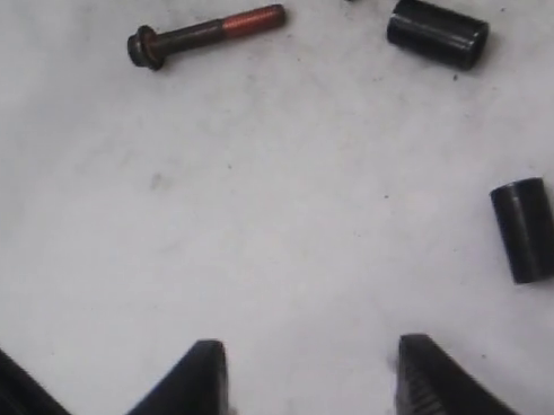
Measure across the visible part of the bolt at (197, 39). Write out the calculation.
True size ≈ 7.2 cm
Endpoints: (127, 51), (280, 26)
Size in pixels = sqrt((280 - 127)^2 + (51 - 26)^2) = 155 px
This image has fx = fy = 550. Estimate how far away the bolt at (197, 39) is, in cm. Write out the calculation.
Depth = focal length * true size / size in pixels = 550 * 7.2 / 155 = 25.5 cm
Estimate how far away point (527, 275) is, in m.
0.191
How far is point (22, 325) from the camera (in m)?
0.284
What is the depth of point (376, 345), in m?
0.219
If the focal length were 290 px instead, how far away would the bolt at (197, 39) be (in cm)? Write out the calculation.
Depth = focal length * true size / size in pixels = 290 * 7.2 / 155 = 13.5 cm
